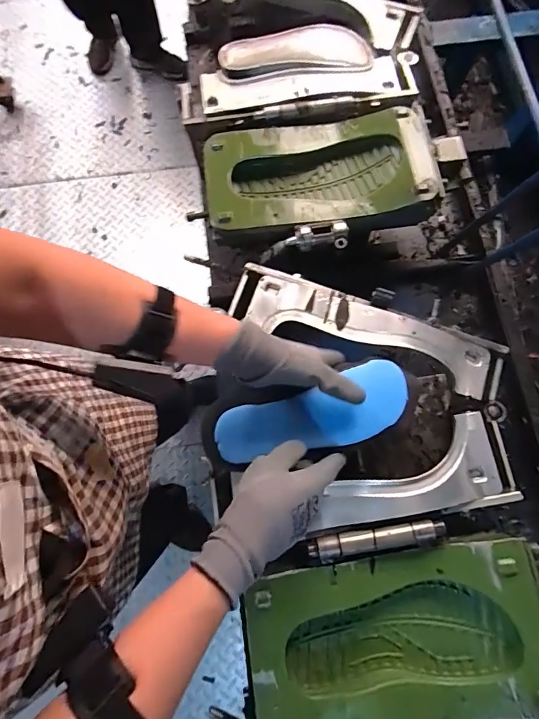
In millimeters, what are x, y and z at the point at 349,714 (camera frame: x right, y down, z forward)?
(85, 370, 475)

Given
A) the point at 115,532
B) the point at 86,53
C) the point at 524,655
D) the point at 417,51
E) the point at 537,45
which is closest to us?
the point at 115,532

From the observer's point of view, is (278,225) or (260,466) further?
(278,225)

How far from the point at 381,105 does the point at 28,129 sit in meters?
1.630

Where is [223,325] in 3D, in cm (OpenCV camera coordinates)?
(-4.6, -3.8, 40.9)

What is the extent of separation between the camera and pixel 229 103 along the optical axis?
23.47 inches

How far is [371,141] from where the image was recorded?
1.921ft

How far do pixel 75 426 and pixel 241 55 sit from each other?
606mm

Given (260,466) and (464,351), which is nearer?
(260,466)

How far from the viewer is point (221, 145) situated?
583mm

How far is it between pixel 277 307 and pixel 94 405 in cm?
26.6

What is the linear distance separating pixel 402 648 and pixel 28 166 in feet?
6.051

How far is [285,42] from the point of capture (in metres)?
0.596

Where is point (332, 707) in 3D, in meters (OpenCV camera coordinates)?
(0.068, 0.365, 0.476)

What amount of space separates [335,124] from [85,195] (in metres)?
1.215

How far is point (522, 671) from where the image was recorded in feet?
1.553

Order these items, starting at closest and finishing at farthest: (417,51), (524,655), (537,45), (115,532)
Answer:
1. (115,532)
2. (524,655)
3. (417,51)
4. (537,45)

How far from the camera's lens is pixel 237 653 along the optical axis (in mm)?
1243

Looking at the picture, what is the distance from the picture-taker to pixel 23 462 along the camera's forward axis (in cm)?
29.1

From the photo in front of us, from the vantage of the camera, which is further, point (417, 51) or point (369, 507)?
point (417, 51)

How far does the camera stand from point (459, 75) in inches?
39.21

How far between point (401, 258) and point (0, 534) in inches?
26.29

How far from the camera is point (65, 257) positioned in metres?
0.335
